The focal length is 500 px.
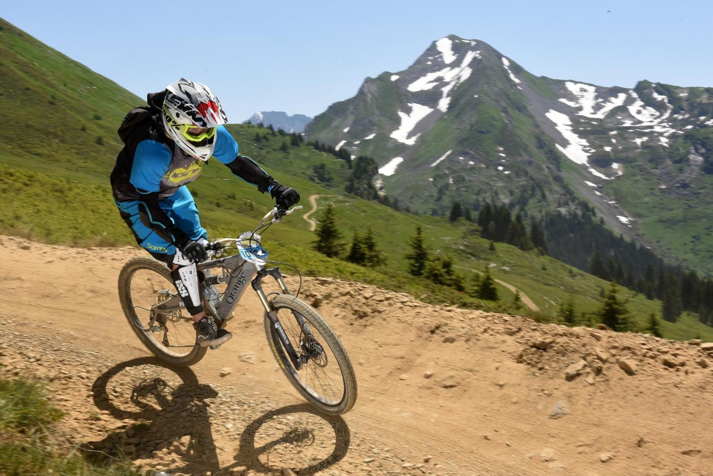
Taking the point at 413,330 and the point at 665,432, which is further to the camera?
the point at 413,330

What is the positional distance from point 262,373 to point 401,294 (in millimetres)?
4600

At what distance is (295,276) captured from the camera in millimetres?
13250

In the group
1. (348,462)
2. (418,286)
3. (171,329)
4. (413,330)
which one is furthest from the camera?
(418,286)

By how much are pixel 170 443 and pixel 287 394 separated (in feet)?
6.27

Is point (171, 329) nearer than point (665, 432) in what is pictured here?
No

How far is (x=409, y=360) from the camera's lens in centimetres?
928

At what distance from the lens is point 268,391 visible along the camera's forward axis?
771 cm

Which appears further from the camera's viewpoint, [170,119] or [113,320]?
[113,320]

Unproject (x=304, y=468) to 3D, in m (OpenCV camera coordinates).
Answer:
(-0.63, 2.79, 6.02)

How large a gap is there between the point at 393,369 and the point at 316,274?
578cm

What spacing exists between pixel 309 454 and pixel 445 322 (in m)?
4.75

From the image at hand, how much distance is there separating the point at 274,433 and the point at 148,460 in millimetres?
1571

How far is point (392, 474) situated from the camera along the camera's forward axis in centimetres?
614

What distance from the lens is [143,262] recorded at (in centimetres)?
855

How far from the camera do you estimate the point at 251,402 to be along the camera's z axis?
738cm

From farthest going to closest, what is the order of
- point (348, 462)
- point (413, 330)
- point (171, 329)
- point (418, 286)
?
point (418, 286) → point (413, 330) → point (171, 329) → point (348, 462)

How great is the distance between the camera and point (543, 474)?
6.48 m

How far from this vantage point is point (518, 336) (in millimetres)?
9656

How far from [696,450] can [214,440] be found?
251 inches

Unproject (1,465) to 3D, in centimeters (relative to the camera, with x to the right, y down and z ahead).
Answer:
(-315, 201, 442)

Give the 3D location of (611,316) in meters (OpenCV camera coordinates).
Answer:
(17.96, 5.50, 35.09)

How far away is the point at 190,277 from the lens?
23.5 feet
